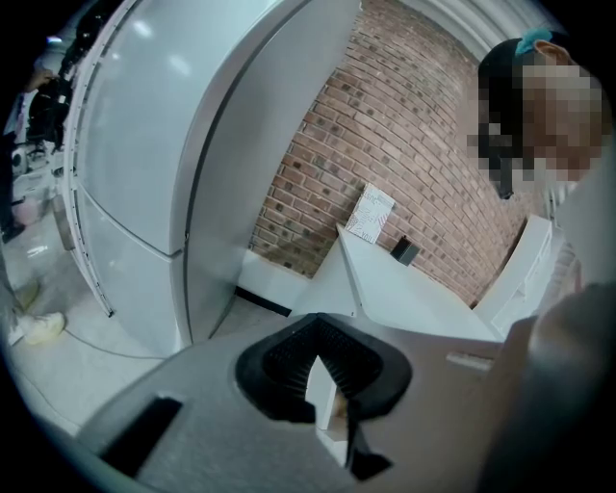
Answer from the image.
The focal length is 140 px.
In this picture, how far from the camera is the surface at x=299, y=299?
34.0 inches
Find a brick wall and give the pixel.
x=414, y=134
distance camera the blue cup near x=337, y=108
not found
